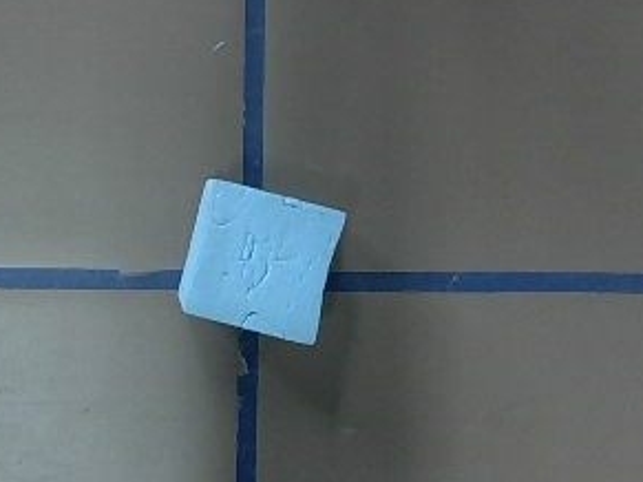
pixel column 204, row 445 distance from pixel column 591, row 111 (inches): 9.9
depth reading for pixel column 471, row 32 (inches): 20.1
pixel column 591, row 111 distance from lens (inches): 20.6
